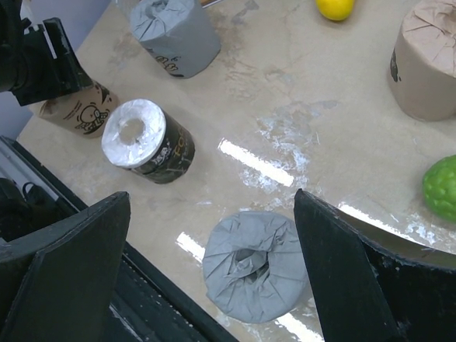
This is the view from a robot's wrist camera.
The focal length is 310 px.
### To grab the pale grey roll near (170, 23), should the operator jog the gripper to the right or left, as seen in the camera image?
left

### Suppose a caption reads 'the green lime appears on the right side of the pale grey roll'. Is the caption in error?
no

### To close the horizontal gap between the green lime and the gripper by moving only the green lime, should it be shifted right or left?
left

